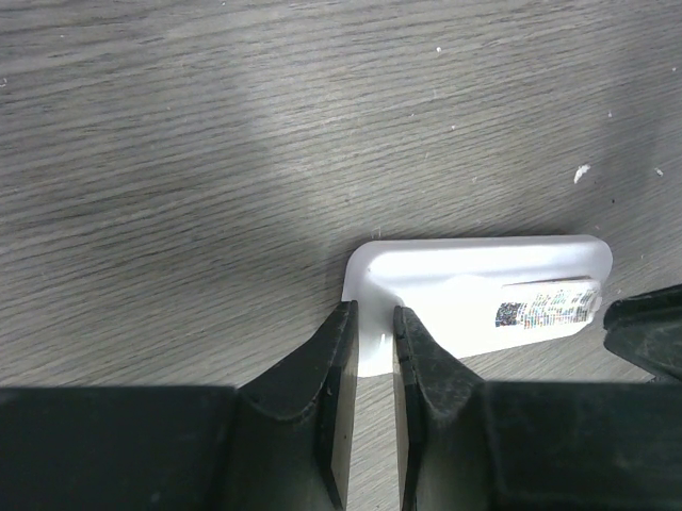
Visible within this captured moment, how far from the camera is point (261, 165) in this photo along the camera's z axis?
0.432ft

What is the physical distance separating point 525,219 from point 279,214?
0.110 m

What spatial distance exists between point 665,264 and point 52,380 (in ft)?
1.019

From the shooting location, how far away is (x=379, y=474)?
0.211 meters

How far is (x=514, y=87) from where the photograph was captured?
0.161m

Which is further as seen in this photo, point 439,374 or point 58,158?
point 58,158

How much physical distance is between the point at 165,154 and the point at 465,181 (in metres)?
0.102

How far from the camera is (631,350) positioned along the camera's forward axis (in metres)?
0.174

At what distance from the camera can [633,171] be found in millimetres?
214

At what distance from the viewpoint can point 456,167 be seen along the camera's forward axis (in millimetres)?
163

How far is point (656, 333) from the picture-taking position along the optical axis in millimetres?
165

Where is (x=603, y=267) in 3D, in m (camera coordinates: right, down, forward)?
(0.116, 0.005, 0.193)

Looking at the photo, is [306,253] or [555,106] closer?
[306,253]

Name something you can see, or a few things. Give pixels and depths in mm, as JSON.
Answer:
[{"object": "white slab", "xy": [461, 282], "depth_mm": 160}, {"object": "printed label strip", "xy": [547, 309], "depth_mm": 178}]

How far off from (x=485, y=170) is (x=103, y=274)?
0.130 metres

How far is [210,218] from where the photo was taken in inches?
5.16

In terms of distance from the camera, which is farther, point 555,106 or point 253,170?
point 555,106

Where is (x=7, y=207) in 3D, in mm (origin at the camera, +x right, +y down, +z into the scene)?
(-75, -11, 110)
